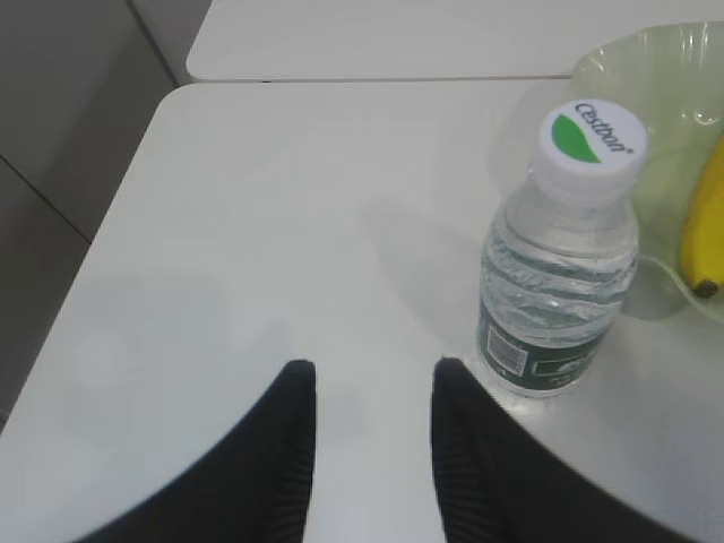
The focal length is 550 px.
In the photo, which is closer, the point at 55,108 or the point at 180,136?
the point at 180,136

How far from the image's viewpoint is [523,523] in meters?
0.064

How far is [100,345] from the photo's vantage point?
14.13 inches

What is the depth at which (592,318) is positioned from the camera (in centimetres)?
21.8

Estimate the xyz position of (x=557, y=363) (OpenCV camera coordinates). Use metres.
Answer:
(0.085, 0.049, 0.245)

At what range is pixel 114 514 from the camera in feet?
0.983

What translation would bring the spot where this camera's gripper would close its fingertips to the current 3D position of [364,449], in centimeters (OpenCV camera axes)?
(-0.2, 7.0, 17.9)

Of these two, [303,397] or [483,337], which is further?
[483,337]

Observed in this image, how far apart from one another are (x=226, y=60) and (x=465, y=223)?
0.280 metres

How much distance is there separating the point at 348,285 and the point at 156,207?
6.55 inches

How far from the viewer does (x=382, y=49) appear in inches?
19.07

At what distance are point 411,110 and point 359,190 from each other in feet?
0.287

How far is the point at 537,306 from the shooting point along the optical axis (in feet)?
0.711

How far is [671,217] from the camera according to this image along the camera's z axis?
0.350 metres

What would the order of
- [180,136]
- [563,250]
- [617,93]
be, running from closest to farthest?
[563,250]
[617,93]
[180,136]

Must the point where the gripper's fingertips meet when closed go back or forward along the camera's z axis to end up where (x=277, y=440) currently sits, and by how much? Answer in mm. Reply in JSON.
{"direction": "back", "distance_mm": 36}

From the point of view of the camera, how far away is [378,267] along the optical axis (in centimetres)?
36.1

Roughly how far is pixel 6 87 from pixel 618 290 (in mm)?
1057

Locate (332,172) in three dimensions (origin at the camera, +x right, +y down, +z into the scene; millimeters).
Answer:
(-23, -60, 413)

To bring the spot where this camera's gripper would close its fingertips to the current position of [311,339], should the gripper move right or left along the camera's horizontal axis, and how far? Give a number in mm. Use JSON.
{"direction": "left", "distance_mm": 34}

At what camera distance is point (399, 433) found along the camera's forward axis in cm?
30.1

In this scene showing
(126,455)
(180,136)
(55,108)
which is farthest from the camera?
(55,108)

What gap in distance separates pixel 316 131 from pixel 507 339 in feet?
0.844

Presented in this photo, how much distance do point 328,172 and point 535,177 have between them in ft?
0.828

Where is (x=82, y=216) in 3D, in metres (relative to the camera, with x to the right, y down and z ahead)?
(-0.583, -0.075, 1.163)

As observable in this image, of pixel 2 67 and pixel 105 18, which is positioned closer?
pixel 2 67

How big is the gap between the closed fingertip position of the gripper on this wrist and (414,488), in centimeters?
18.7
